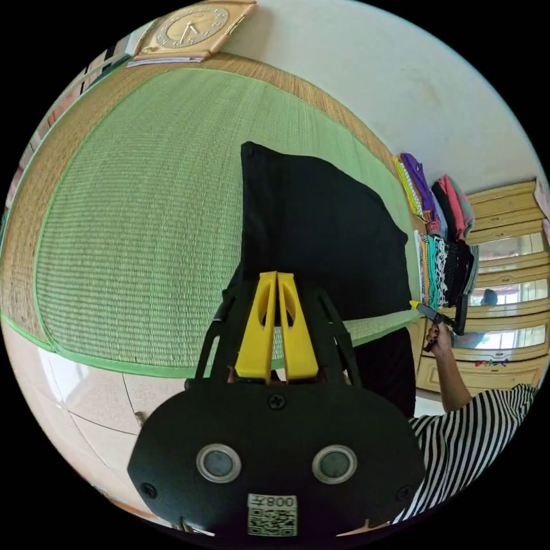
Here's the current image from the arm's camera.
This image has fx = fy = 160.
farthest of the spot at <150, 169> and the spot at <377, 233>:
the spot at <377, 233>
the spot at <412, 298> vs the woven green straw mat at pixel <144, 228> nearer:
the woven green straw mat at pixel <144, 228>
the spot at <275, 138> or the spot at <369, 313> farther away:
the spot at <369, 313>
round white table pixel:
no round white table in this image
